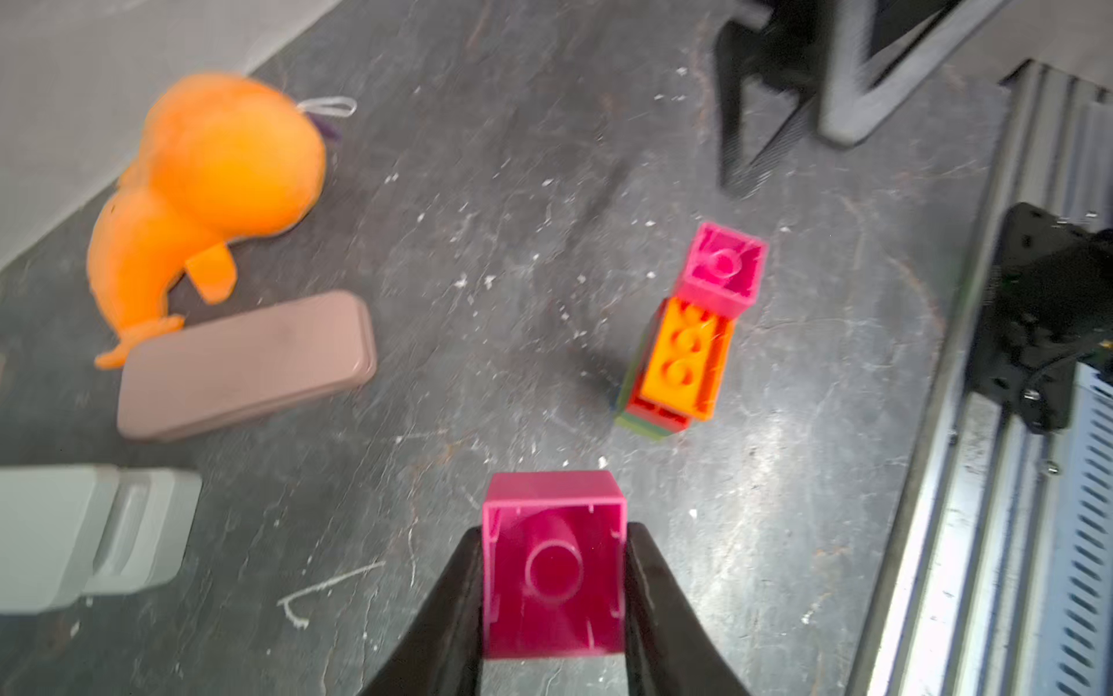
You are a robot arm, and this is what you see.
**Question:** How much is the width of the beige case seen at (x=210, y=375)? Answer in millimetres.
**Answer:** 70 mm.

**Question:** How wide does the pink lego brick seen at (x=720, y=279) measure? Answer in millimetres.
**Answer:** 33 mm.

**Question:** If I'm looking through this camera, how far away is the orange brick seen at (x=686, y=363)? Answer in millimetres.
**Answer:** 182 mm.

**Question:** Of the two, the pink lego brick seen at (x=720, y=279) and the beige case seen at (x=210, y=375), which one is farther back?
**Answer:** The beige case.

